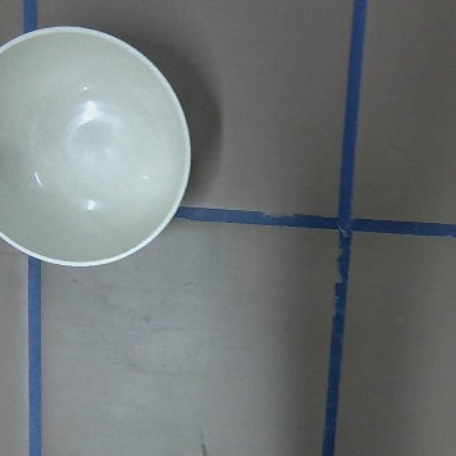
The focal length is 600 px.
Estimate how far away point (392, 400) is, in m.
0.496
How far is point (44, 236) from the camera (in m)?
0.427
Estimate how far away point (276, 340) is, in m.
0.481
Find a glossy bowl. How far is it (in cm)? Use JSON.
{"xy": [73, 145], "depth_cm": 44.4}
